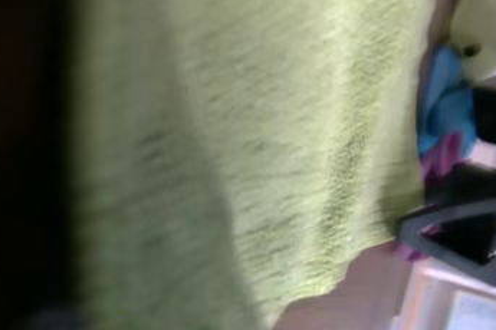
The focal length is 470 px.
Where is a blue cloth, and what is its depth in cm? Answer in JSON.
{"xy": [447, 111], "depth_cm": 50.8}
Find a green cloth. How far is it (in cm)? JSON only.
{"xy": [249, 49], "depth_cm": 9.6}
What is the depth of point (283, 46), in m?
0.11
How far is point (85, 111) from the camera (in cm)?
6.1
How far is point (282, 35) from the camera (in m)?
0.11
